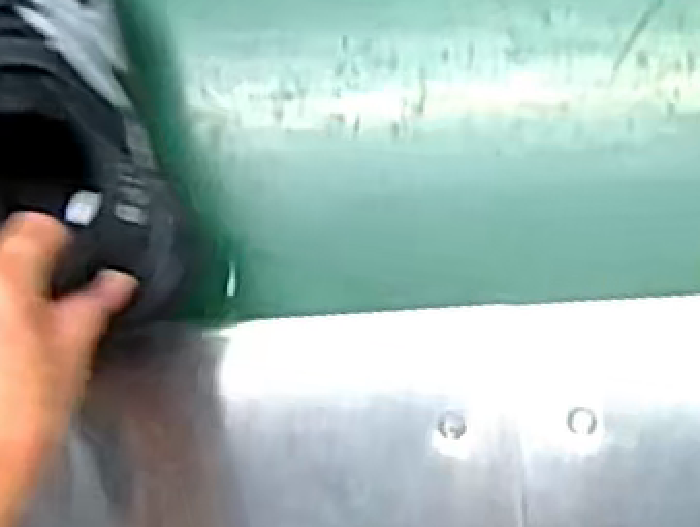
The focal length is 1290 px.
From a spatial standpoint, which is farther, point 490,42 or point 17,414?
point 490,42

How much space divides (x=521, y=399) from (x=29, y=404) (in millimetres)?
255

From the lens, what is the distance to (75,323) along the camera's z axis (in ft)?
1.706

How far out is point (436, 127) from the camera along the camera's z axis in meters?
0.654

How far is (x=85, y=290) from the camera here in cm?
53.4

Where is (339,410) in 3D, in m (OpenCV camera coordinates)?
(-0.005, 0.072, 0.634)

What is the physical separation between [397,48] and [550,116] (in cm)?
8.5

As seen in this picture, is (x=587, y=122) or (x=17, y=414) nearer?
(x=17, y=414)

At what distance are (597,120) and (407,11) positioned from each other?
112 millimetres

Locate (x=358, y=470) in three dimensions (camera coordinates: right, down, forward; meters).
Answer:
(0.004, 0.101, 0.626)

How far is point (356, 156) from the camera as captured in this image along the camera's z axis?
65.1 centimetres

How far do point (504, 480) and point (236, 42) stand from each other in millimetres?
263

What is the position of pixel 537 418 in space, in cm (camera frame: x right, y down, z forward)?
(9.0, 7.4, 61.8)

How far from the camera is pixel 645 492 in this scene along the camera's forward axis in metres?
0.605

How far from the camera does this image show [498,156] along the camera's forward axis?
0.645 meters

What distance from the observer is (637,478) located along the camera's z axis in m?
0.605

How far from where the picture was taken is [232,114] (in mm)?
666

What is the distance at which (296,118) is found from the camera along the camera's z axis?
66.3 cm

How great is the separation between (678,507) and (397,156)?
0.713ft

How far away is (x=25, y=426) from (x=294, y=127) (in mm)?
250
